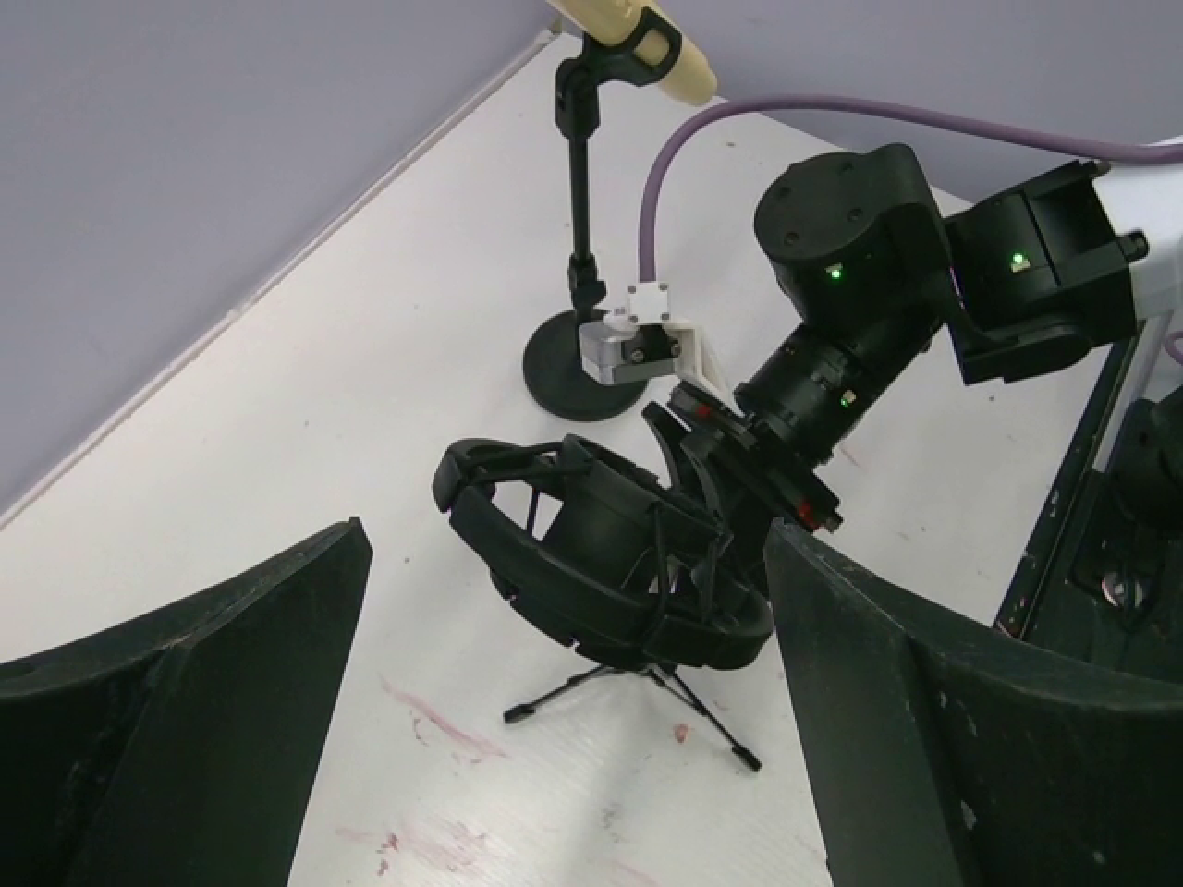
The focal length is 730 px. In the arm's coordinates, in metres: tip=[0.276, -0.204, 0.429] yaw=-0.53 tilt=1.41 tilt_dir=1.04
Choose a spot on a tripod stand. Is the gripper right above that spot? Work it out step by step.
Tripod stand: at (531, 706)
Where the gripper would land: (599, 778)
Error right in the image ≈ -0.049 m
Error up in the image ≈ 0.046 m
Image right, in the arm's axes = (cos(yaw), sin(yaw)) = (cos(-0.53), sin(-0.53)) = (0.863, -0.506)
Image up, in the arm's axes = (-sin(yaw), cos(yaw)) = (0.506, 0.863)
Move = error right · image right + error up · image up = -0.049 · (0.863, -0.506) + 0.046 · (0.506, 0.863) = (-0.019, 0.064) m
Goal = tip + move = (0.276, -0.204) + (-0.019, 0.064) = (0.257, -0.140) m
Distance to move = √((-0.019)² + 0.064²) = 0.067 m
Lined up (within 0.02 m)? 0.067 ≥ 0.02, so no
